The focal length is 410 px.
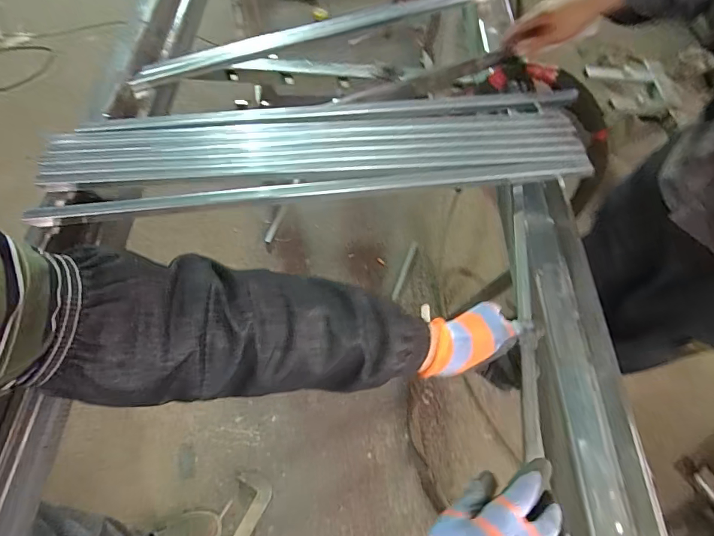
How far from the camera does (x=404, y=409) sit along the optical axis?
125.1 cm

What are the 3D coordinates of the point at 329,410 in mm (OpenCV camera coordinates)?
(-87, 440, 1251)

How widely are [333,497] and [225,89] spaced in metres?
1.118

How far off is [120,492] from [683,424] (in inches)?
66.10

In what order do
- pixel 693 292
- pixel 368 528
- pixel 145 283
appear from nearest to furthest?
pixel 145 283, pixel 693 292, pixel 368 528

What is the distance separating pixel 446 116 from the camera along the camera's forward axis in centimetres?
66.5

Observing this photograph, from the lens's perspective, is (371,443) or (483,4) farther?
(371,443)

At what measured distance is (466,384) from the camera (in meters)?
1.306

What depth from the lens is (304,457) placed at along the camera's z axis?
1184 millimetres

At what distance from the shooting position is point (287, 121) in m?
0.649

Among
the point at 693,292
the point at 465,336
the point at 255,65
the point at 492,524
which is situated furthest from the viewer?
the point at 255,65

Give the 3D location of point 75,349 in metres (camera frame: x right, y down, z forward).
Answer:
(-0.182, 0.052, 0.255)

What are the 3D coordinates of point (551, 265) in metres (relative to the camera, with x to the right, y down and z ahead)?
(0.287, -0.004, 0.613)

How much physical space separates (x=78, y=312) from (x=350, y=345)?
232mm

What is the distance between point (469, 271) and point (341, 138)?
36.82 inches

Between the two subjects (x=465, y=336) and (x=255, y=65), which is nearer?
(x=465, y=336)

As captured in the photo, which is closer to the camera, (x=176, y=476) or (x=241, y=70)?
(x=241, y=70)

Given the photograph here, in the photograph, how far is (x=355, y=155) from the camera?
62.5 centimetres

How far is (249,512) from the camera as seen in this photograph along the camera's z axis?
1104 mm

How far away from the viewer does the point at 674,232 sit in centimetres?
77.2

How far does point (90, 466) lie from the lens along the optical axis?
3.699 feet

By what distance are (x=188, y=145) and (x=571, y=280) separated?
1.989 ft

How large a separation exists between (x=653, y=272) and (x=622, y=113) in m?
1.056
